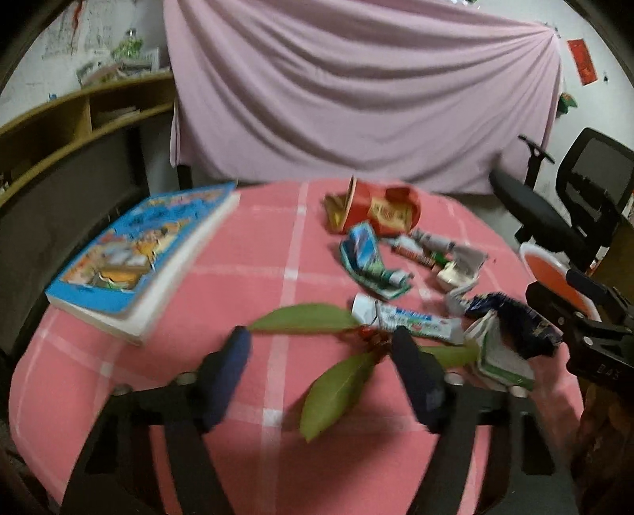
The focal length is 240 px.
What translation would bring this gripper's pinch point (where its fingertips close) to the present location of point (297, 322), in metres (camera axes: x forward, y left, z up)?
(0.019, 0.013, 0.001)

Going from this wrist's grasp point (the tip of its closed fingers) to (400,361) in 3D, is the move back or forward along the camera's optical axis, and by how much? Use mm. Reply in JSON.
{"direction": "back", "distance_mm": 34}

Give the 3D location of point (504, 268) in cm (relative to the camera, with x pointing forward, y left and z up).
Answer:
(26.2, -25.4, 0.0)

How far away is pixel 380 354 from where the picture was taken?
14.3 cm

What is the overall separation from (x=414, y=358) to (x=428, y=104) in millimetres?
1056

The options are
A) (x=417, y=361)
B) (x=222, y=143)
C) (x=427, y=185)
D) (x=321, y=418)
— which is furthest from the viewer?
(x=427, y=185)

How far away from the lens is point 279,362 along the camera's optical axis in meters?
0.143

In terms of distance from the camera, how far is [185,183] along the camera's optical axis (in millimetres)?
1007

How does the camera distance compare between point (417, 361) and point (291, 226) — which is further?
point (291, 226)

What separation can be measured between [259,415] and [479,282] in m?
0.255

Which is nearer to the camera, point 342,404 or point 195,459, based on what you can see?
point 195,459

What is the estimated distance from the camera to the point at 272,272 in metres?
0.203

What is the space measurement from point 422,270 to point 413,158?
0.878m

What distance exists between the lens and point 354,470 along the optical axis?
96 millimetres

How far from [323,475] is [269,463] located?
0.095 feet

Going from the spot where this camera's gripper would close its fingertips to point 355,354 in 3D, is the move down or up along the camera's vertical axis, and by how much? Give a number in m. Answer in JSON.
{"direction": "down", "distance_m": 0.021}

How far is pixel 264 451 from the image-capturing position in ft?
0.332

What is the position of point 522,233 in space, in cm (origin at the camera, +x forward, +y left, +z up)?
(66.0, -75.8, 13.0)

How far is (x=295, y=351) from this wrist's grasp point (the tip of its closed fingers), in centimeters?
3.0

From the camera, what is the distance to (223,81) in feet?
2.162

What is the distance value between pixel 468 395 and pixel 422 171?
106.7 centimetres

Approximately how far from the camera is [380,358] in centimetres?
14.2

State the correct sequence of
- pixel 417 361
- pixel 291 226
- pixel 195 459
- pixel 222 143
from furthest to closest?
pixel 222 143
pixel 291 226
pixel 417 361
pixel 195 459

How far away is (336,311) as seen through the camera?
160mm

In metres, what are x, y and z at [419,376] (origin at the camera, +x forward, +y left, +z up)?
(0.077, -0.037, -0.039)

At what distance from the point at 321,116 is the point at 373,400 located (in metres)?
0.939

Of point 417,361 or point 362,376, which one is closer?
point 417,361
